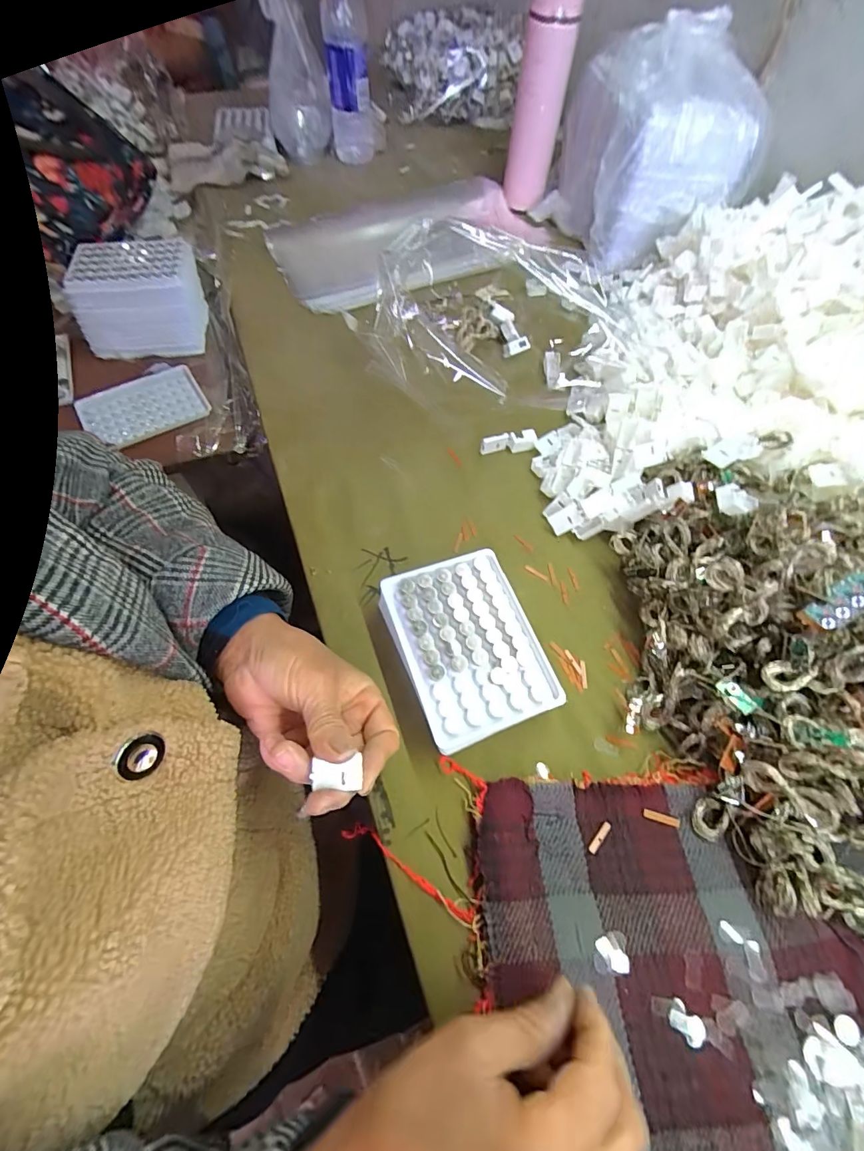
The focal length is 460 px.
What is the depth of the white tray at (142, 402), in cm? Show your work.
Edge pixels: (84, 431), (200, 387)
True size ≈ 14.5 cm
Apparent size = √((200 − 84)² + (431 − 387)²) = 124 px
Distance = focal length × true size / apparent size = 460 × 14.5 / 124 = 53.8 cm
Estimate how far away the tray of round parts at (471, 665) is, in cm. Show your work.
Edge pixels: (428, 565), (503, 731)
True size ≈ 13.5 cm
Apparent size = √((503 − 428)² + (731 − 565)²) = 182 px
Distance = focal length × true size / apparent size = 460 × 13.5 / 182 = 34.1 cm
